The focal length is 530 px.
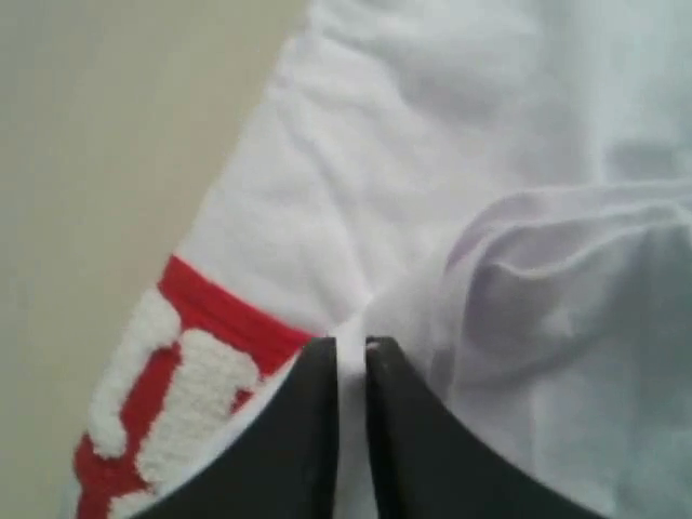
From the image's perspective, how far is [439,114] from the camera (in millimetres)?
167

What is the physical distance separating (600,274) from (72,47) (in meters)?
0.239

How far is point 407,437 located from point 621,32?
134mm

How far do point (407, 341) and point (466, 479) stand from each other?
0.077m

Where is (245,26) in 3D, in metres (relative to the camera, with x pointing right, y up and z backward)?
(-0.039, 0.082, -0.210)

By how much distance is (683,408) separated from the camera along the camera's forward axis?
0.126 meters

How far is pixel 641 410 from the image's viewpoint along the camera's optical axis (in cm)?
12.8

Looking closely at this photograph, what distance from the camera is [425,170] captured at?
16.4 centimetres

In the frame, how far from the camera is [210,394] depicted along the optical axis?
0.154 m

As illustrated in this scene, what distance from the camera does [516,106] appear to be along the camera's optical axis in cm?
15.7

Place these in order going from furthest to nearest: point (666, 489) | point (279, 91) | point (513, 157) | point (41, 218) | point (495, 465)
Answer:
point (41, 218) → point (279, 91) → point (513, 157) → point (666, 489) → point (495, 465)

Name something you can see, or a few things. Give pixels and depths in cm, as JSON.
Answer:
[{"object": "red logo", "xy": [173, 378], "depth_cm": 15.8}]

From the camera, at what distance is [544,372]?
0.439ft

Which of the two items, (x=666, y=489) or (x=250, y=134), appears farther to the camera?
(x=250, y=134)

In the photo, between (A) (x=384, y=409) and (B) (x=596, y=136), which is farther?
(B) (x=596, y=136)

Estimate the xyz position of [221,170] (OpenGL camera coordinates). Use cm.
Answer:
(-4.7, 2.5, -20.3)

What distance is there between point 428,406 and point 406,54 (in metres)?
0.122

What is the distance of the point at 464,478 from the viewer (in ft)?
0.216
